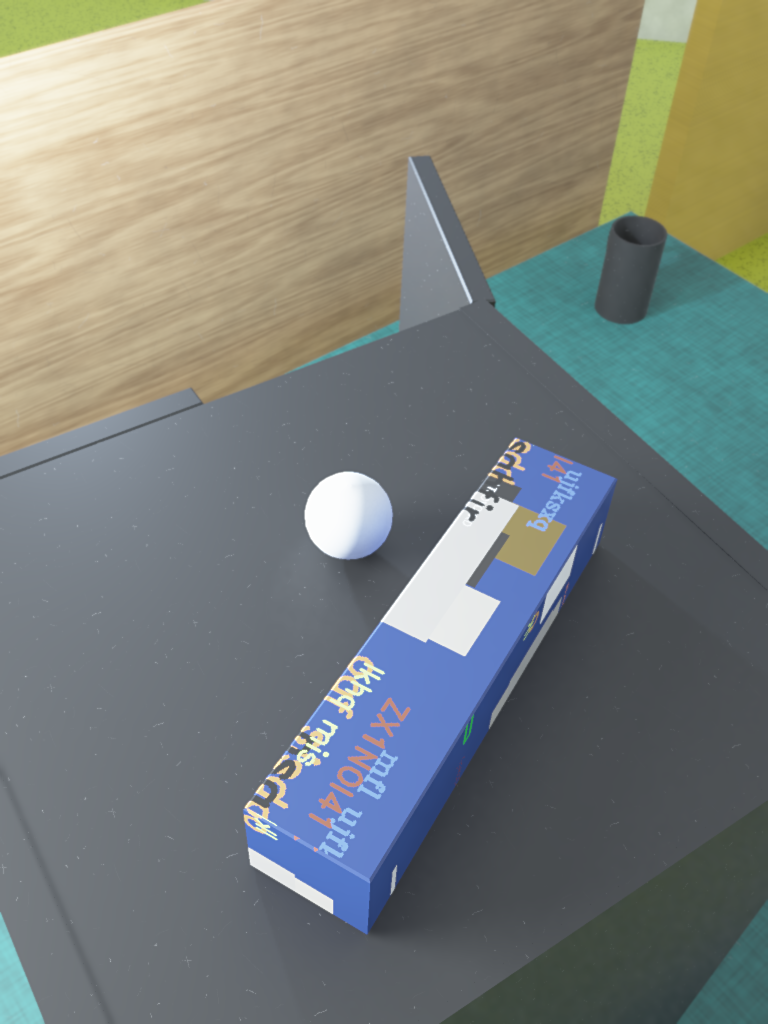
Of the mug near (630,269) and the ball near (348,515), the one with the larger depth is the mug.
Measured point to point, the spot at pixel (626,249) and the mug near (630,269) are three centimetres apart.
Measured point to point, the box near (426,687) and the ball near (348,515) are nine centimetres apart.
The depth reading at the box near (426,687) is thirty-six centimetres.
